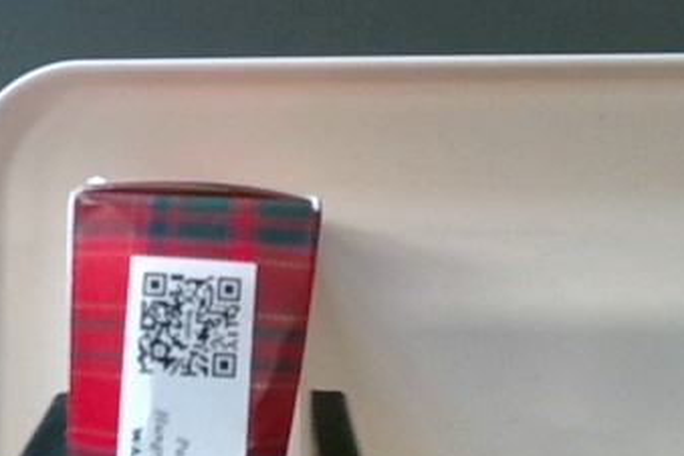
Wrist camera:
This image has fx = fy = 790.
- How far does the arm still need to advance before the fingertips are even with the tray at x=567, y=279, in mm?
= 59
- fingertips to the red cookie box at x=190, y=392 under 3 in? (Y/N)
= Y.
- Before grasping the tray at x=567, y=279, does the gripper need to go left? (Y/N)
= N.
